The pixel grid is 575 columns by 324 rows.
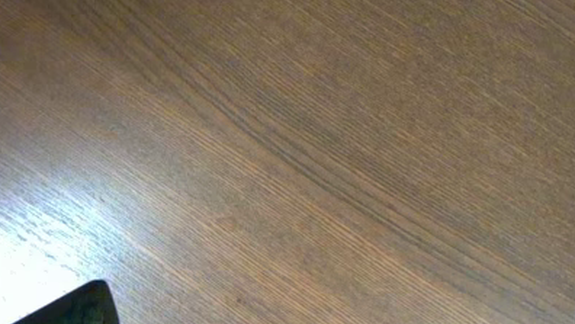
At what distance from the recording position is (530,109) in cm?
28.0

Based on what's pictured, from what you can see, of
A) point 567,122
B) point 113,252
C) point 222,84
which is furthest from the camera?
point 113,252

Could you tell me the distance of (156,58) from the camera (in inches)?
13.40

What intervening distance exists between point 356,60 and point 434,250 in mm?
134

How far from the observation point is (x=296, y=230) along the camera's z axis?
321 mm

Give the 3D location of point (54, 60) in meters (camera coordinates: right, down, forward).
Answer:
(-0.166, -0.074, 0.359)

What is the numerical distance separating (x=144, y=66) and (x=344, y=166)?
15.7 cm

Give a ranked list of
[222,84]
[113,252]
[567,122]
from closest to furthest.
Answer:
[567,122] < [222,84] < [113,252]

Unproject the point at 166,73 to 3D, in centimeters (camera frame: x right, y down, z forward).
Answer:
(-8.3, -6.2, 33.9)

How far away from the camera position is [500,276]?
0.289 meters

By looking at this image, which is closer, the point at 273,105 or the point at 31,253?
the point at 273,105

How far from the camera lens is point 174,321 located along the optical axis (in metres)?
0.346

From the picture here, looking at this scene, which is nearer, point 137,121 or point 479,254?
point 479,254

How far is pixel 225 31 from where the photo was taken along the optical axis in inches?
12.88

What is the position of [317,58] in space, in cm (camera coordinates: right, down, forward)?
(2.0, -6.9, 31.3)

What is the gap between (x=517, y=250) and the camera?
286 mm

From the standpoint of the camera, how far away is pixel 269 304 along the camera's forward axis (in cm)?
32.8

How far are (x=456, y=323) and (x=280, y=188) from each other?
14.5cm

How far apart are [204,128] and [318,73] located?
0.288ft

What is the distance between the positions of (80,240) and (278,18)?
0.211 meters

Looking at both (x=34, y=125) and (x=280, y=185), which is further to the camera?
(x=34, y=125)

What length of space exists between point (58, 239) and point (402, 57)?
276 millimetres

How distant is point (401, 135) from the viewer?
0.988ft
